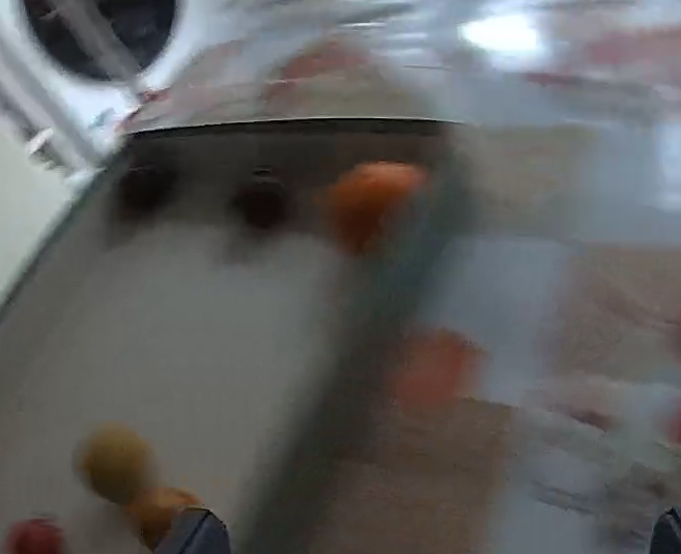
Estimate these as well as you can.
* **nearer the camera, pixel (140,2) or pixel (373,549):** pixel (373,549)
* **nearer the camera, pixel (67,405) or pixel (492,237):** pixel (492,237)
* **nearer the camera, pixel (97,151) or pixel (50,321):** pixel (50,321)
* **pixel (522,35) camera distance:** 30.0 cm
